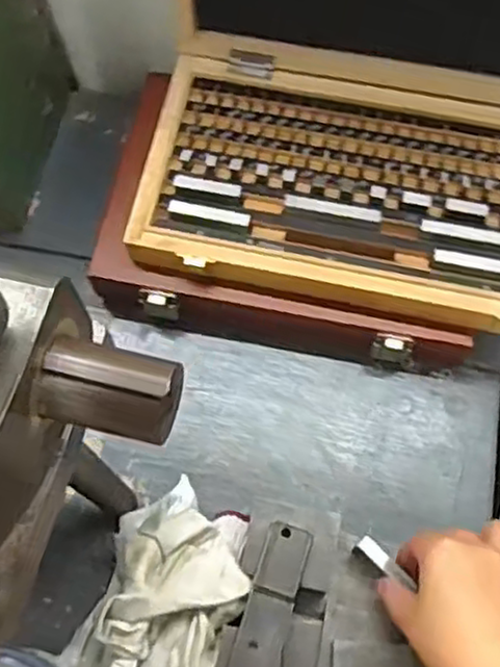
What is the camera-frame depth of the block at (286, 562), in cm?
47.3
